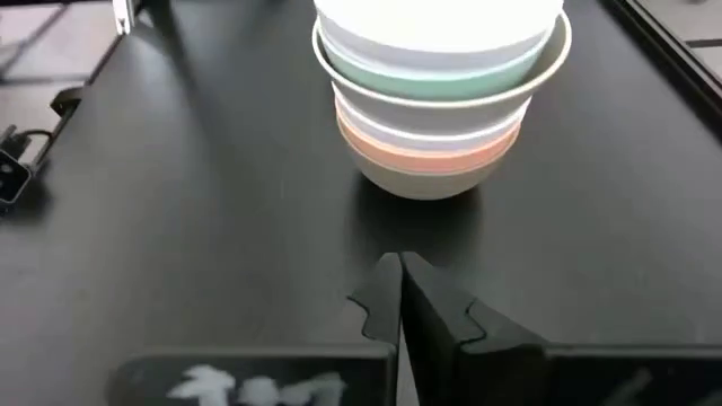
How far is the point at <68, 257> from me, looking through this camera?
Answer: Roughly 32.4 cm from the viewpoint.
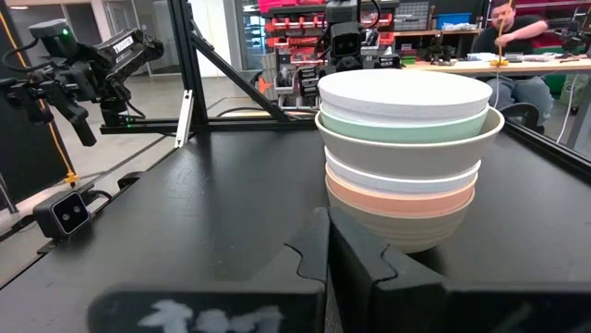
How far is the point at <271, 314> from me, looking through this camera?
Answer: Roughly 3.6 cm from the viewpoint.
